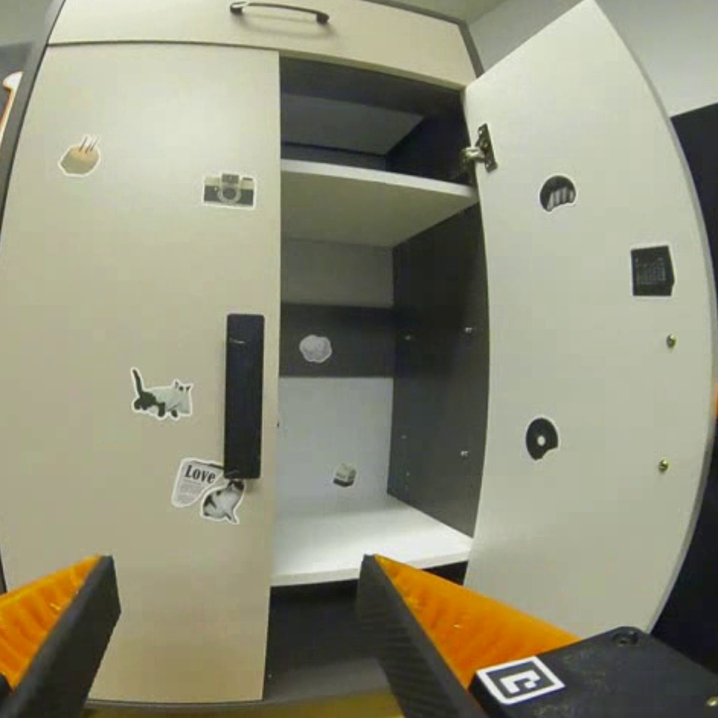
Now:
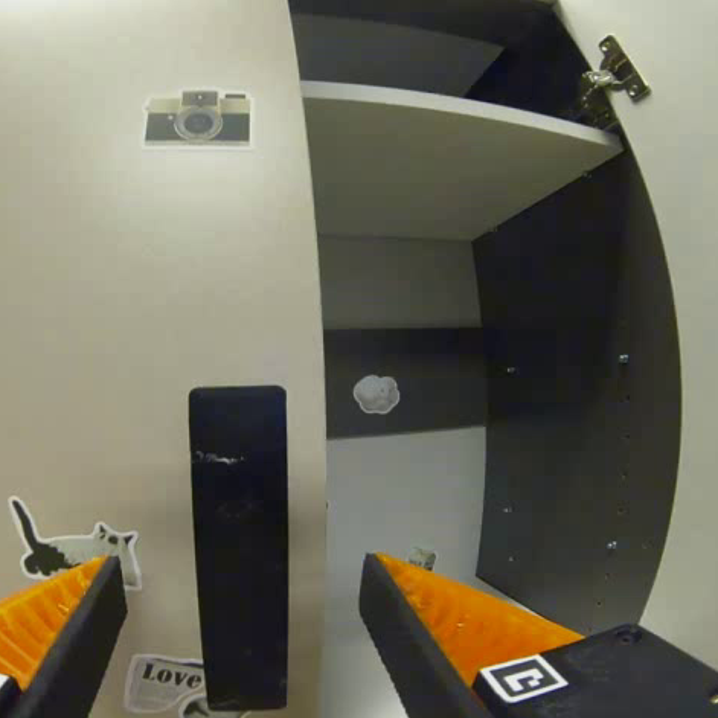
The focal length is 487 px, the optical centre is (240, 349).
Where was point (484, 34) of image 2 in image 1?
[411, 109]
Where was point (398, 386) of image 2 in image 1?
[330, 343]
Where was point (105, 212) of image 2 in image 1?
[183, 238]
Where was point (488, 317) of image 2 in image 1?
[397, 300]
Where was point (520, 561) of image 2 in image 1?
[414, 475]
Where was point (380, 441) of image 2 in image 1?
[317, 382]
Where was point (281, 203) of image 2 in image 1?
[263, 240]
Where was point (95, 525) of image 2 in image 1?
[169, 381]
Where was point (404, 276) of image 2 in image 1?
[342, 270]
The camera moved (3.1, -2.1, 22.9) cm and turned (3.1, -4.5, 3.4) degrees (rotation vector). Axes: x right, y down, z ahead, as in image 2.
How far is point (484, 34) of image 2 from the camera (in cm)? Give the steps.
Same point in image 1: (411, 109)
Lens distortion: too large to triangulate
Depth by eye ≈ 32.4 cm
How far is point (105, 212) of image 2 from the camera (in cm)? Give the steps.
Same point in image 1: (183, 238)
Lens distortion: too large to triangulate
Depth by eye ≈ 18.0 cm
